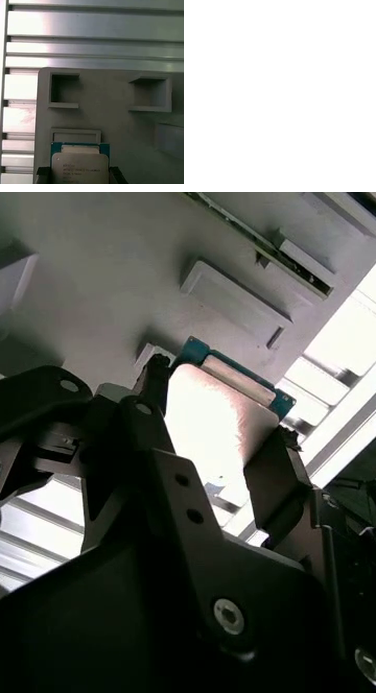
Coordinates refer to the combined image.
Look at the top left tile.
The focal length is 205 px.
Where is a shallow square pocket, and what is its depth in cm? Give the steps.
Position in the image: (74, 136)
Opposite edges: (51, 134), (100, 136)
Span in the image = √((100 − 51)² + (136 − 134)²) = 49 px
Actual span ≈ 5.5 cm
Distance from the camera = focal length × actual span / span in the image = 205 × 5.5 / 49 = 23.0 cm
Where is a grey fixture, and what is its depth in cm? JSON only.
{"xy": [124, 123], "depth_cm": 24.1}
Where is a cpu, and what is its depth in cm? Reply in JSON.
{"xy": [79, 173], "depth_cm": 14.9}
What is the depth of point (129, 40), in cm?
25.5
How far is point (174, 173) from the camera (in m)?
0.239
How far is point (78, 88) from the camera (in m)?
0.243
